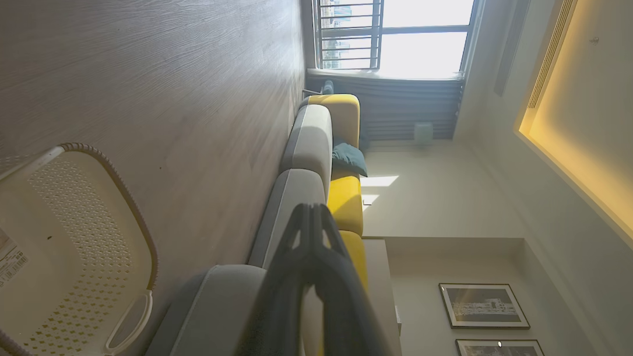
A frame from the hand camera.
Tell me the distance between the camera and the spot at pixel (115,312). No need to be exact. Write numbers in words.
Forty-six centimetres
Which of the spot at pixel (175,49) or the spot at pixel (631,168) is the shorter distance from the camera?
The spot at pixel (175,49)
Next: the spot at pixel (511,237) or the spot at pixel (309,79), which is closer to the camera?
The spot at pixel (511,237)
Would you say the spot at pixel (44,95) sits under 80 centimetres away from the camera?
Yes
How far does the camera sit from the spot at pixel (348,63)? No need to be exact. Write numbers in words.
Three hundred sixty-eight centimetres
